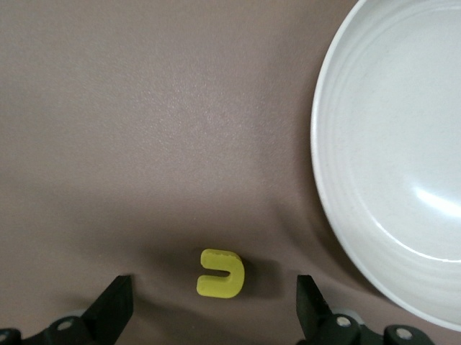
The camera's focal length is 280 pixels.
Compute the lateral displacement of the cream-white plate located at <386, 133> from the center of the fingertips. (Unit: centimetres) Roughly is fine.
My estimate is 10 centimetres to the right.
